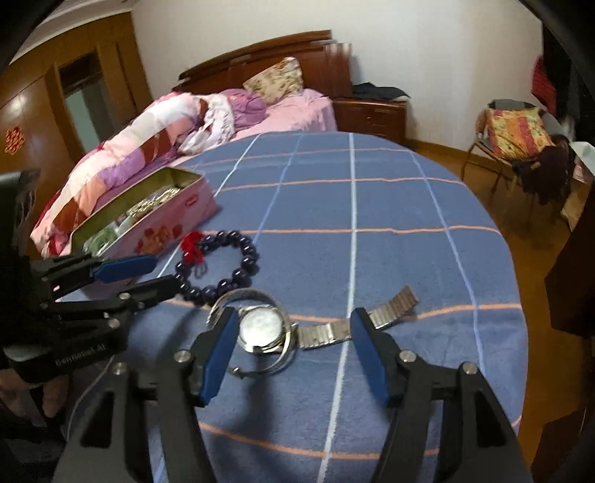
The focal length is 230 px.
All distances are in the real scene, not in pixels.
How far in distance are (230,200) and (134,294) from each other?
0.591 feet

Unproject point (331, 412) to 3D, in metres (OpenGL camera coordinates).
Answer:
(0.022, -0.084, -0.099)

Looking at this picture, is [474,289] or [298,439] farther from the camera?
[474,289]

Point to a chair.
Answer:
(481, 122)

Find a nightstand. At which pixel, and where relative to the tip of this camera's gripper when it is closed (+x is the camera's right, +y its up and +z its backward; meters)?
[372, 111], offset (0.557, 1.006, -1.131)

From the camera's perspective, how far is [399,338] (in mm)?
121

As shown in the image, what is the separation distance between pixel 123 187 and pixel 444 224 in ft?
3.613

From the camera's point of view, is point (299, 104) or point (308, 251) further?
point (299, 104)

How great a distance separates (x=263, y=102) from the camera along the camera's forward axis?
1.114 meters

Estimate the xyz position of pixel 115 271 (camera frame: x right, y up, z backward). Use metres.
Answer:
(-0.140, -0.014, -0.144)

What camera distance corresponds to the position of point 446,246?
16.0 centimetres

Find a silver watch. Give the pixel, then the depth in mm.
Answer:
(262, 330), 141 mm

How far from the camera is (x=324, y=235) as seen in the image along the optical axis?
0.202 metres

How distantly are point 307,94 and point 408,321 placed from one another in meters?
1.706

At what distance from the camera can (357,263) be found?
6.81 inches

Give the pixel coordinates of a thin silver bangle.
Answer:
[275,368]

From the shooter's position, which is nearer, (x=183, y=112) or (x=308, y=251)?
(x=308, y=251)

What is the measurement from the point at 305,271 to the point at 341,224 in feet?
0.202

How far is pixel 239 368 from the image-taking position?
0.413 feet

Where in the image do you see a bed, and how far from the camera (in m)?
[186,122], 0.884 m

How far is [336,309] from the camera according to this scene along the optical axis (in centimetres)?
14.9

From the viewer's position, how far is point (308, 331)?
138mm
